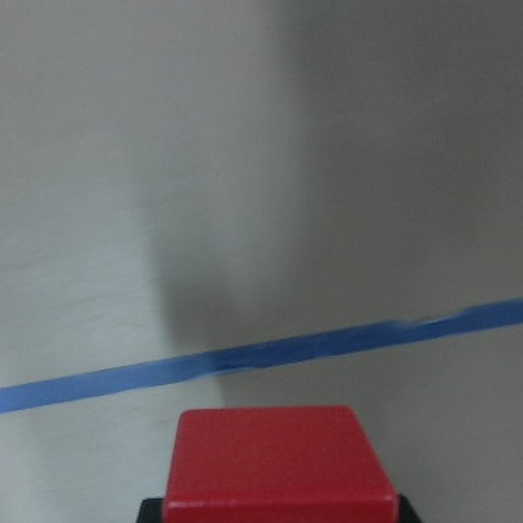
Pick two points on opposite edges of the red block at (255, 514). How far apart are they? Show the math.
Actual span ≈ 5.2 cm
Edges: (164, 514), (396, 514)
Span in the image = 396 − 164 = 232 px
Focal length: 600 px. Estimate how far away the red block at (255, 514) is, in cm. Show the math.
Depth = focal length × actual span ÷ span in the image = 600 × 5.2 ÷ 232 = 13.4 cm
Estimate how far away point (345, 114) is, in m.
0.236
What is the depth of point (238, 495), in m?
0.136
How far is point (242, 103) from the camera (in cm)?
23.5
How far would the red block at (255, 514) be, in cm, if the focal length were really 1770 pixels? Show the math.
Depth = focal length × actual span ÷ span in the image = 1770 × 5.2 ÷ 232 = 39.7 cm
